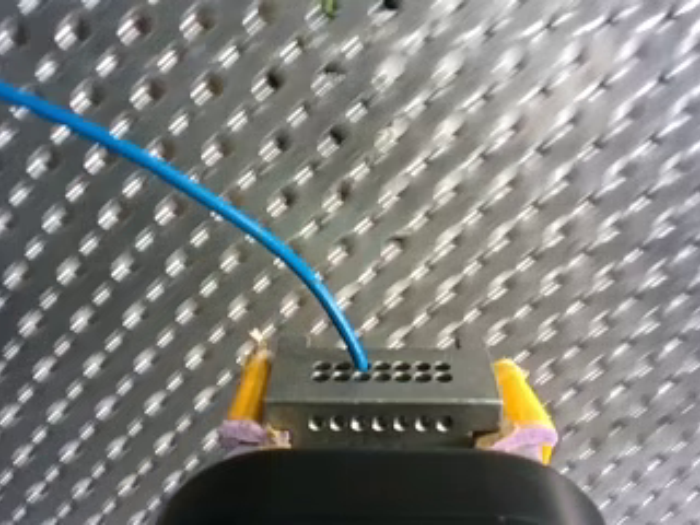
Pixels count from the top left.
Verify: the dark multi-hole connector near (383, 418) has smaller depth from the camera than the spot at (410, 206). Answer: Yes.
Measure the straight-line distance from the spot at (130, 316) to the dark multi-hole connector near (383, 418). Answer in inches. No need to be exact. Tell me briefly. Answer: Estimated: 7 inches.
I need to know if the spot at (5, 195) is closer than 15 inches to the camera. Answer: Yes.
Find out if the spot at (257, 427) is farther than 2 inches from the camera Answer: Yes.
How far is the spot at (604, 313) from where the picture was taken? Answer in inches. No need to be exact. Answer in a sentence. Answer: It's about 10 inches away.
